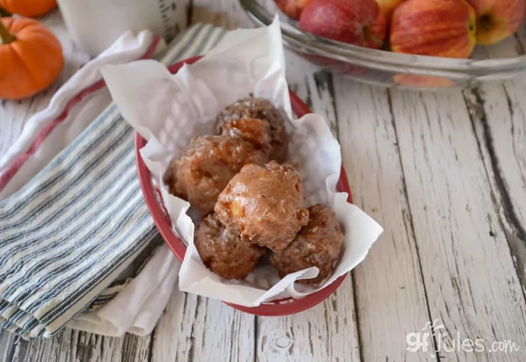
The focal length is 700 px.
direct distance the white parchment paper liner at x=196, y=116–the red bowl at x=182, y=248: 12.8 cm
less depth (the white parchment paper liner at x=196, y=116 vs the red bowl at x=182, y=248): the red bowl
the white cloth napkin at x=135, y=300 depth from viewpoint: 52.2 cm
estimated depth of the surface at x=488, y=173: 59.8 cm
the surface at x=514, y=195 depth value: 58.7 cm
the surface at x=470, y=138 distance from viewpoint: 61.8 cm
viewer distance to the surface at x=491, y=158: 60.7 cm
